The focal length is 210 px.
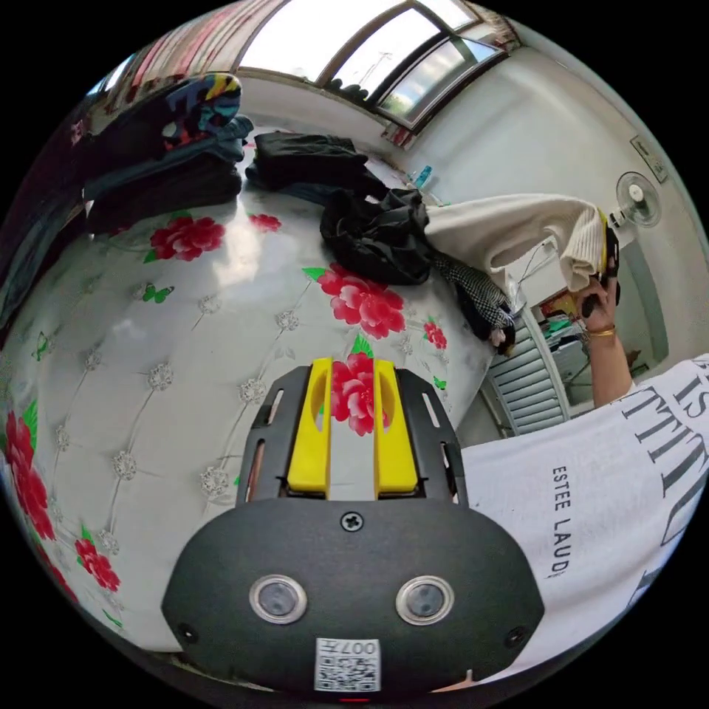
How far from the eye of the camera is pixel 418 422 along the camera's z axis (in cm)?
8.3

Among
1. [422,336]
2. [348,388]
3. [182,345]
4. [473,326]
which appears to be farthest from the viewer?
[473,326]

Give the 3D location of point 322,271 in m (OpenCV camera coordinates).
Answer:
(-0.071, -0.180, 0.392)

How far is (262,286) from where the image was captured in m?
0.315

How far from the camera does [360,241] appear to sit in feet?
1.337

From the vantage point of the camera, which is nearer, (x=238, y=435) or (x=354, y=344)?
(x=238, y=435)

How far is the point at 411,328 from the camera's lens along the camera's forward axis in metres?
0.462

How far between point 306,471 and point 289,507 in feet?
0.054

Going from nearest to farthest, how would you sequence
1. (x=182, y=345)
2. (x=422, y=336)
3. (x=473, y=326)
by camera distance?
(x=182, y=345) → (x=422, y=336) → (x=473, y=326)

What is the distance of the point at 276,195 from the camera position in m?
0.417

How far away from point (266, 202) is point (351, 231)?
0.227 m

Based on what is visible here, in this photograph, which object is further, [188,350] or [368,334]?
[368,334]

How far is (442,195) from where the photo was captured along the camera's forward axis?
4.298 feet

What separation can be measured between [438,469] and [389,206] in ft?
2.478

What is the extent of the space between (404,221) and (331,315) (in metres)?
0.376

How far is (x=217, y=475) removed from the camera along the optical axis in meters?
0.191

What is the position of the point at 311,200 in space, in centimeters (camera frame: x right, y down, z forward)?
(-12.8, -44.4, 46.8)

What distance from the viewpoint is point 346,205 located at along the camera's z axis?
0.448 meters

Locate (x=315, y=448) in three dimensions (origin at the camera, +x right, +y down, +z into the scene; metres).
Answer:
(-0.015, 0.032, 0.072)

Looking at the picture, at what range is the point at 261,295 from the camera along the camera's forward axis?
30.9 centimetres

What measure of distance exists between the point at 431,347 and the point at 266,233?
444 mm

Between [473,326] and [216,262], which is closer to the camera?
[216,262]

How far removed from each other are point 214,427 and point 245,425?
40 millimetres
